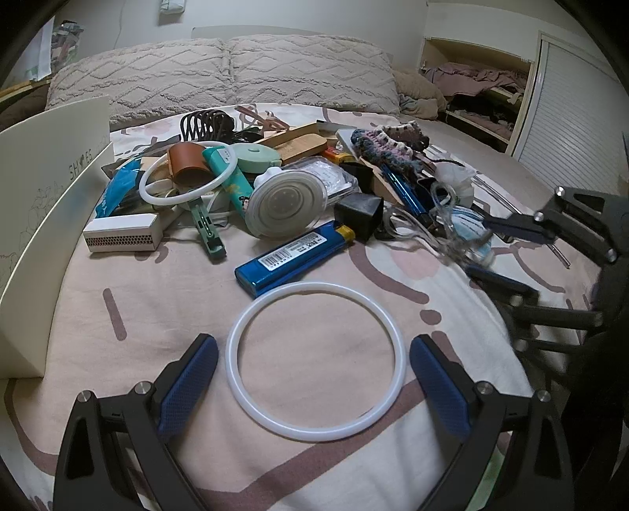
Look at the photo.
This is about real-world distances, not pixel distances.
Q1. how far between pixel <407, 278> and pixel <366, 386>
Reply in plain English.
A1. Straight-line distance, pixel <407, 278> to pixel <366, 386>: 0.077 m.

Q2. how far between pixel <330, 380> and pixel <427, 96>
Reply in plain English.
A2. Straight-line distance, pixel <330, 380> to pixel <427, 96>: 1.428 m.

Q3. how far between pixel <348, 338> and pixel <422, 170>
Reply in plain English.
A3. Straight-line distance, pixel <348, 338> to pixel <422, 170>: 0.222 m.

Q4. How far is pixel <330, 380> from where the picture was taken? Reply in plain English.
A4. Relative to the camera, pixel <330, 380> sits at a depth of 0.093 m.

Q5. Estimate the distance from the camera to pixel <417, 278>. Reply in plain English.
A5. Pixel <417, 278> sits 0.145 m from the camera.

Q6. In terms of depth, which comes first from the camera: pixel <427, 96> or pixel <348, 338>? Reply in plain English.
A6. In the comparison between pixel <427, 96> and pixel <348, 338>, the closer to the camera is pixel <348, 338>.

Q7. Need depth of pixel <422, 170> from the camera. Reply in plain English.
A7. As far as I can tell, pixel <422, 170> is 0.238 m from the camera.

